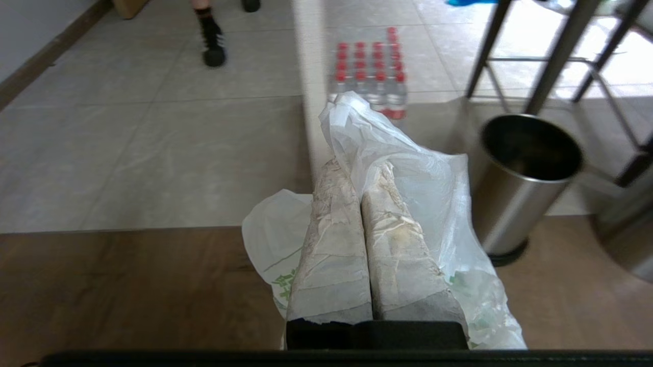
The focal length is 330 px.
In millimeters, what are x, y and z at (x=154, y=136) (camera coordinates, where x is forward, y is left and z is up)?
(1180, 620, 180)

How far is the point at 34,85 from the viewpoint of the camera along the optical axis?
1.438m

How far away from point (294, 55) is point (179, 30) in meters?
0.719

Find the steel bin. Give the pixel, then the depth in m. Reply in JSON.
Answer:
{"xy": [520, 194], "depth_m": 0.627}

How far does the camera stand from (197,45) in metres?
1.644

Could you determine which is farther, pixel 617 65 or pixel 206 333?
pixel 617 65

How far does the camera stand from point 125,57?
1.576m

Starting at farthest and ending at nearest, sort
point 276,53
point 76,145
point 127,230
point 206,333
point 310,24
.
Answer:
point 276,53 > point 76,145 > point 127,230 > point 206,333 > point 310,24

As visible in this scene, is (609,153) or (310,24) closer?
(310,24)

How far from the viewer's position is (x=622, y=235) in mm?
788

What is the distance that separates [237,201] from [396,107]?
582 mm

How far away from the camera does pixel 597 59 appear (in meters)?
1.098

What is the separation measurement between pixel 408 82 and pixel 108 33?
5.296ft

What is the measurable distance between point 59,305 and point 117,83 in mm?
1011

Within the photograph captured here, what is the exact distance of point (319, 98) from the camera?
0.617 metres

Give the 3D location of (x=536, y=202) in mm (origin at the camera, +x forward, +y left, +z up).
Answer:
(635, -405, -30)

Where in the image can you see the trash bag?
(423,194)

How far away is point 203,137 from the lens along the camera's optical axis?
116.9 centimetres

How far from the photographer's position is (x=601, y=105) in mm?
1218
